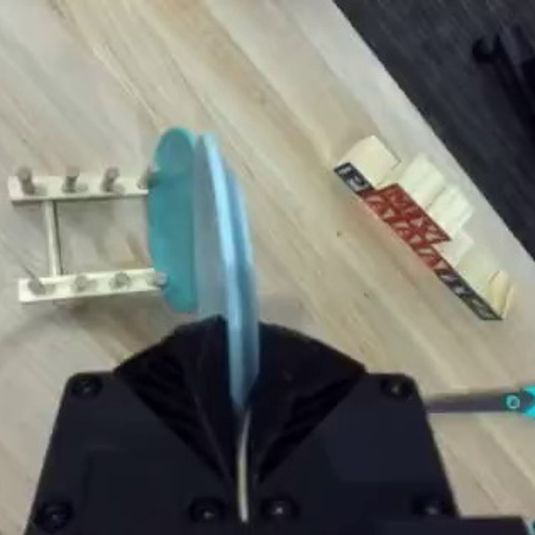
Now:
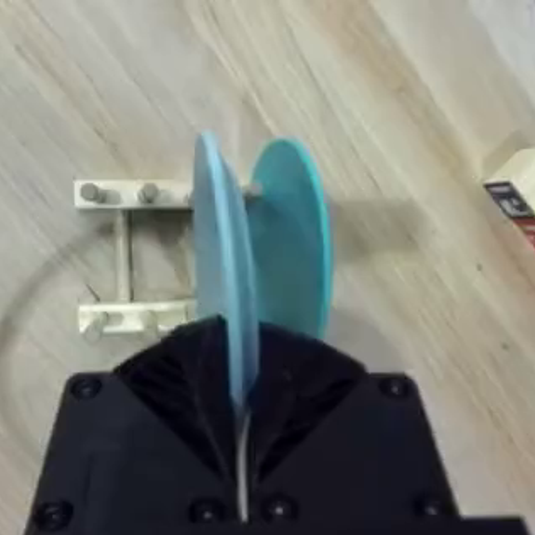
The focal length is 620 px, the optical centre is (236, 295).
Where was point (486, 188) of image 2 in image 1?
[336, 172]
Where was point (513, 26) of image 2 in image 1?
[340, 51]
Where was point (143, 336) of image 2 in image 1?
[73, 302]
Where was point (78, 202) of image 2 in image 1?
[12, 196]
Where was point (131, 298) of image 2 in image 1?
[61, 273]
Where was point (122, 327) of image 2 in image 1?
[55, 296]
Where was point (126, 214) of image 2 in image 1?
[52, 203]
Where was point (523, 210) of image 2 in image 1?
[364, 185]
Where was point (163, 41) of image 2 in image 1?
[72, 70]
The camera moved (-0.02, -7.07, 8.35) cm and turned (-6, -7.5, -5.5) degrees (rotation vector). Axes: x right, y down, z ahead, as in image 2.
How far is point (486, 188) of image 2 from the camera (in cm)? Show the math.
In image 1: (336, 172)
Lens distortion: small
Corrected for the turn = (336, 172) rotated by (6, 7.5, 5.5) degrees = (441, 113)
Parallax in y = 113 - 188 = -75 px
Pixels from centre = 113 - 295 = -182 px
Depth = (focal length · move down - pixels from centre · move ahead) / parallax = (620 · (-7.07) - (-182) · 8.35) / (-75) = (-4383.4 - (-1519.7)) / (-75) = -2863.7 / (-75) = 38.2 cm
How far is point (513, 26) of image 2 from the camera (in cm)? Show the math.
In image 1: (340, 51)
Lens distortion: small
Corrected for the turn = (340, 51) rotated by (6, 7.5, 5.5) degrees = (462, -21)
Parallax in x = 462 - 513 = -51 px
Pixels from centre = 462 - 236 = 226 px
Depth = (focal length · move right - pixels from centre · move ahead) / parallax = (620 · (-0.02) - 226 · 8.35) / (-51) = (-12.4 - 1887.1) / (-51) = -1899.5 / (-51) = 37.2 cm
